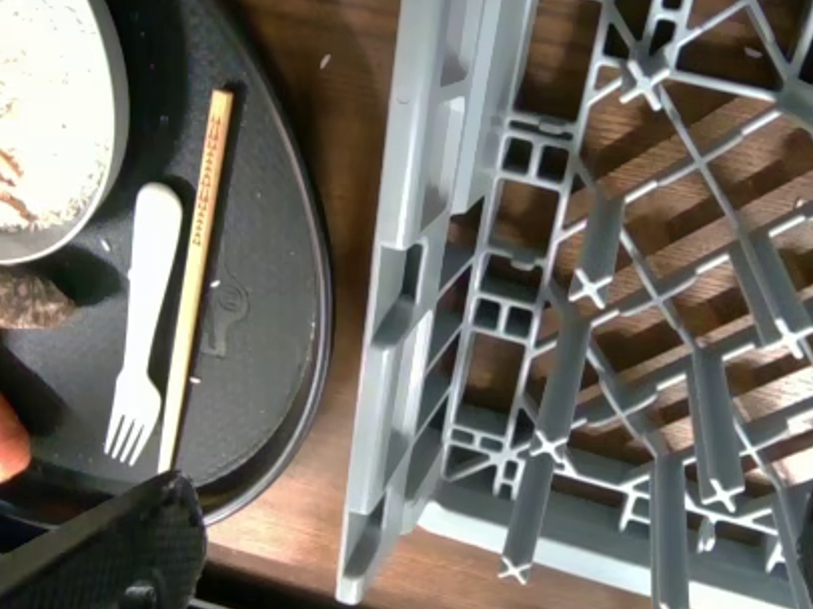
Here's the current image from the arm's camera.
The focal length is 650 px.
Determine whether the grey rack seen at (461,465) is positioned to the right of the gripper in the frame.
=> No.
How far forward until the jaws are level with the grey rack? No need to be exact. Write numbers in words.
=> Seven inches.
